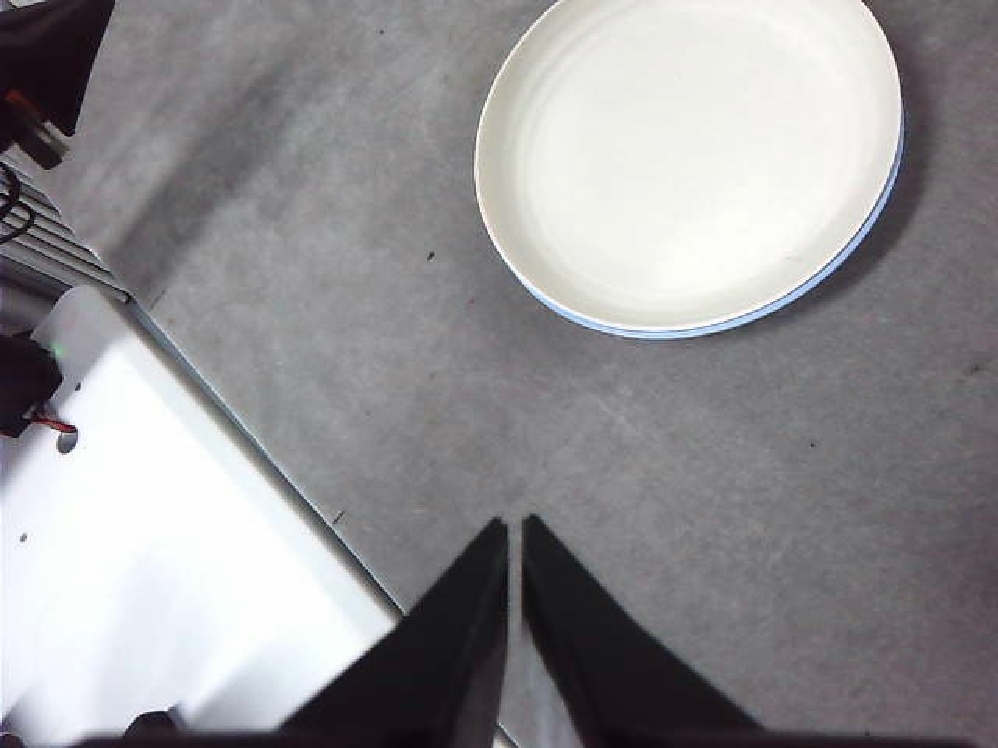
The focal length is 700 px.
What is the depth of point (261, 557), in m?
0.39
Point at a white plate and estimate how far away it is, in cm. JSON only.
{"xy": [688, 159], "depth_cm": 36.2}
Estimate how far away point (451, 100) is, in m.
0.44
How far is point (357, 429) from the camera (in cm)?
39.4
